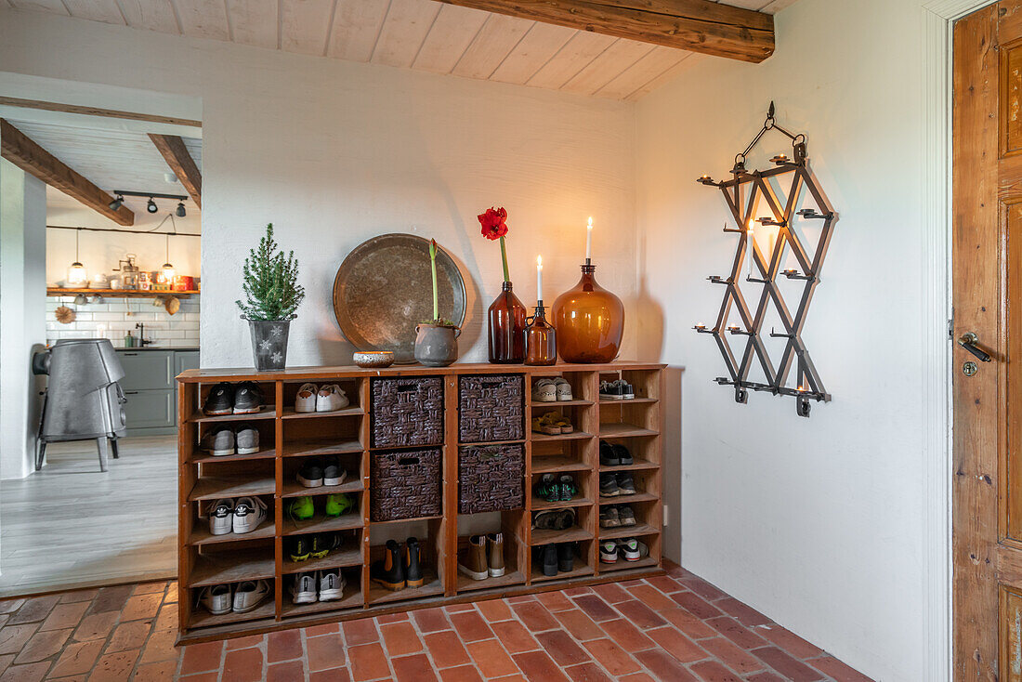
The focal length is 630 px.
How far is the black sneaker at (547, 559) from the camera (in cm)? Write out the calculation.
Opposite edges: (547, 544), (550, 576)
True span across the view ~ 14.8 cm
Span in the image = sqrt((550 - 547)**2 + (576 - 544)**2) = 32 px
Distance = focal length * true span / span in the image = 630 * 14.8 / 32 = 291.4 cm
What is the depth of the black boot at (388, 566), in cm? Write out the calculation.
Opposite edges: (389, 539), (395, 590)
True span across the view ~ 22.3 cm
Span in the image = sqrt((395 - 389)**2 + (590 - 539)**2) = 51 px
Distance = focal length * true span / span in the image = 630 * 22.3 / 51 = 275.5 cm
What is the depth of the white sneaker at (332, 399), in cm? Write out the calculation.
Opposite edges: (316, 400), (349, 400)
True span across the view ~ 13.8 cm
Span in the image = 349 - 316 = 33 px
Distance = focal length * true span / span in the image = 630 * 13.8 / 33 = 263.5 cm
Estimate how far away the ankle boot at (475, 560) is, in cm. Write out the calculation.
Opposite edges: (473, 535), (476, 580)
True span across the view ~ 20.7 cm
Span in the image = sqrt((476 - 473)**2 + (580 - 535)**2) = 45 px
Distance = focal length * true span / span in the image = 630 * 20.7 / 45 = 289.8 cm
